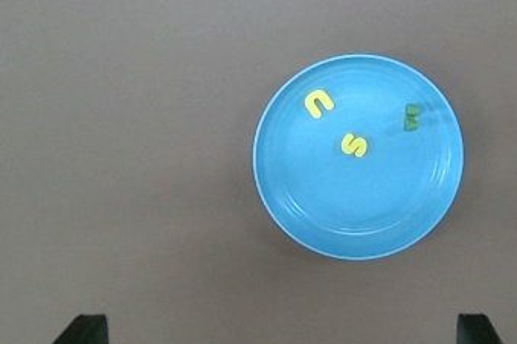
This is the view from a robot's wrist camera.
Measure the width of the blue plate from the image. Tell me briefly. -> Edge to edge, the blue plate spans 196 mm.
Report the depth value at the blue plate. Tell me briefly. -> The camera is separated from the blue plate by 574 mm.
